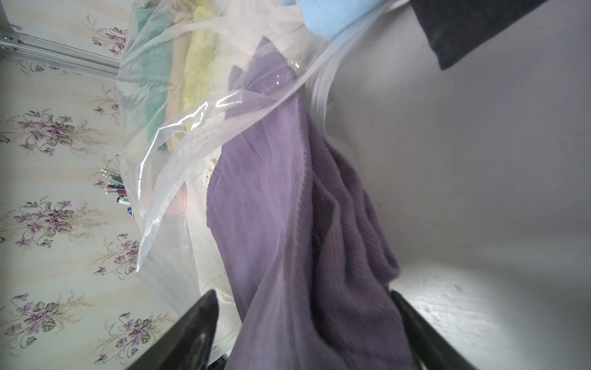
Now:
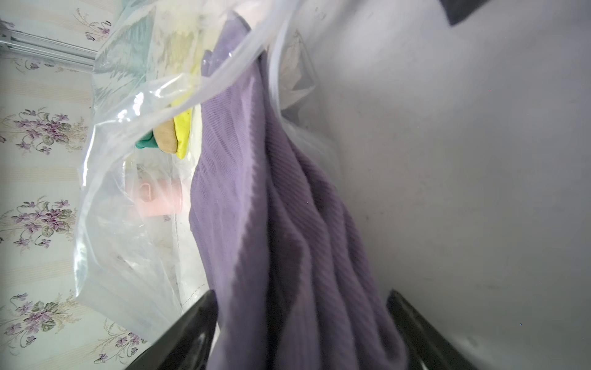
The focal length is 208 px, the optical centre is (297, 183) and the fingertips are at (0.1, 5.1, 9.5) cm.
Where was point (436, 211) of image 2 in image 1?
[434, 197]
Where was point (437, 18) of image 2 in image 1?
[432, 63]
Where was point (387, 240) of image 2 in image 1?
[395, 221]
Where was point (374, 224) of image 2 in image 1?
[384, 209]
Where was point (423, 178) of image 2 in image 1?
[424, 173]
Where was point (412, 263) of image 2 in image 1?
[415, 237]
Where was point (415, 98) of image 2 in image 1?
[416, 115]
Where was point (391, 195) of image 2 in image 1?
[399, 186]
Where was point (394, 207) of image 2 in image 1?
[401, 195]
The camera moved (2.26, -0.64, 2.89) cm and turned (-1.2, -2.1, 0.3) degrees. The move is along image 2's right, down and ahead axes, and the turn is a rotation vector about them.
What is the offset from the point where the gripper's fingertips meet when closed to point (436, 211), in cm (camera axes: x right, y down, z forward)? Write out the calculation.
Same point in image 1: (434, 197)
Lens distortion: small
With the camera's turn undone = (434, 197) rotated by (1.2, 2.1, -0.3) degrees = (445, 192)
Parallax in y = 192 − 211 = -19 px
Pixels from centre = 192 − 183 = 9 px
Depth = (focal length × move down − pixels from centre × move ahead) ÷ parallax = (208 × (-0.64) − 9 × 2.89) ÷ (-19) = (-133.12 − 26.01) ÷ (-19) = -159.13 ÷ (-19) = 8.4 cm
Right of the camera = (x − centre x) × depth ÷ focal length = (436 − 297) × 8.4 ÷ 208 = 5.6 cm
Down from the camera = (y − centre y) × depth ÷ focal length = (211 − 183) × 8.4 ÷ 208 = 1.1 cm
Offset = (right, down, depth) − fingertips = (5.6, 1.1, 8.4) − (0.1, 5.1, 9.5) = (5.5, -4.0, -1.1) cm
Would the fingertips close on that exact spot? no
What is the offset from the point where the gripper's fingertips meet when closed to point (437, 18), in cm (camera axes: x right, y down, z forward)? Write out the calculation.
Same point in image 1: (432, 63)
Lens distortion: small
With the camera's turn undone = (432, 63) rotated by (1.2, 2.1, -0.3) degrees = (444, 53)
Parallax in y = 53 − 18 = 35 px
Pixels from centre = 53 − 183 = -130 px
Depth = (focal length × move down − pixels from centre × move ahead) ÷ parallax = (208 × (-0.64) − (-130) × 2.89) ÷ 35 = (-133.12 − (-375.7)) ÷ 35 = 242.58 ÷ 35 = 6.9 cm
Right of the camera ≈ 4.7 cm
Down from the camera ≈ -5.2 cm
Offset = (right, down, depth) − fingertips = (4.7, -5.2, 6.9) − (0.1, 5.1, 9.5) = (4.6, -10.3, -2.6) cm
Would the fingertips close on that exact spot? no
